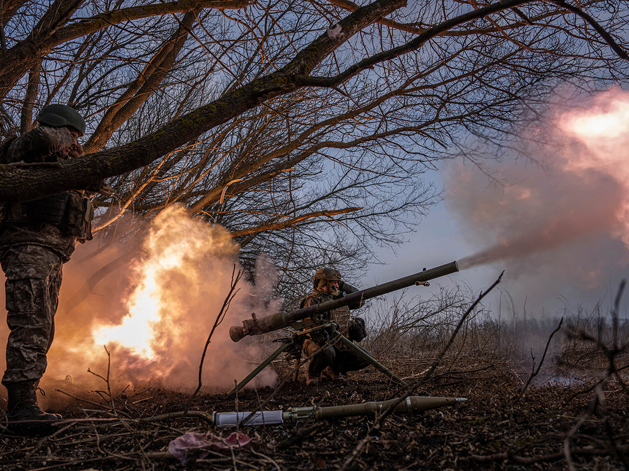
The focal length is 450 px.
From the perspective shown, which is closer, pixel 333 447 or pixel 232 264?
pixel 333 447

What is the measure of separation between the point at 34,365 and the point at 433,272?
138 inches

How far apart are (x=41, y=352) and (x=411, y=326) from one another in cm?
696

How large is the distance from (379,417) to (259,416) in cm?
93

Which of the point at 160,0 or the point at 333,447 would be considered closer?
the point at 333,447

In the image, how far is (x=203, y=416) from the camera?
3323 mm

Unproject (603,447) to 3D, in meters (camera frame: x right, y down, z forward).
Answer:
(1.26, 0.92, 1.97)

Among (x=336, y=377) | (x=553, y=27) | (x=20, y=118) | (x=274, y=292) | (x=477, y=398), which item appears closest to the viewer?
(x=477, y=398)

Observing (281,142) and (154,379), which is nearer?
(154,379)

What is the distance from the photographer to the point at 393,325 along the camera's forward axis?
31.0ft

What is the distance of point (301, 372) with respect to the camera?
6.83m

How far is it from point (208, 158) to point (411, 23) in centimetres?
481

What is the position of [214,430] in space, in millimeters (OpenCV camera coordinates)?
(-703, 1366, 3141)

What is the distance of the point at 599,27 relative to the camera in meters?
3.68

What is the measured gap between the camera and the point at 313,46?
12.0 feet

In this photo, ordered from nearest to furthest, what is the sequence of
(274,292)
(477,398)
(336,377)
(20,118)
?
1. (477,398)
2. (336,377)
3. (20,118)
4. (274,292)

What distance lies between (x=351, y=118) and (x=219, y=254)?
340 cm

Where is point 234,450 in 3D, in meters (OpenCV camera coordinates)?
(-0.45, 1.20, 2.51)

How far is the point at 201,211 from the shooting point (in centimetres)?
831

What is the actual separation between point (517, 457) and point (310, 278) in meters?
9.16

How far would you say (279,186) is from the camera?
1066cm

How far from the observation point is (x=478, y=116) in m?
5.36

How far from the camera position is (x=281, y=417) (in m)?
3.13
